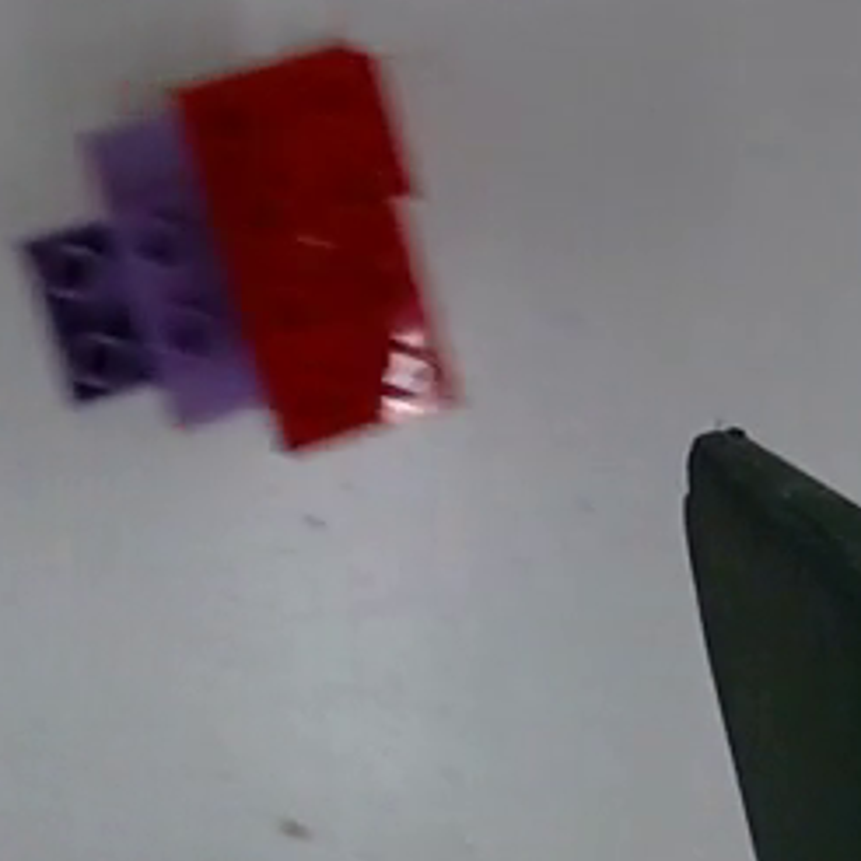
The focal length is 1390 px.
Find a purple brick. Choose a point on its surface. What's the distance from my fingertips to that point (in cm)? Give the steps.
Where the fingertips would meet: at (311, 472), depth: about 14.9 cm
Purple brick: at (78, 267), depth: about 27.9 cm
Forward = object depth - fingertip depth = 27.9 - 14.9 = 13.0 cm
Right of the fingertips: about -5.2 cm
Down from the fingertips: about -2.4 cm
Straight-line distance = sqrt(forward^2 + right^2 + down^2) = sqrt(13.0^2 + (-5.2)^2 + (-2.4)^2) = 14.2 cm
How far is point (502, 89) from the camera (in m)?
0.305
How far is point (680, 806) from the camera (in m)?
0.326
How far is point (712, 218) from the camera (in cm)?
31.6
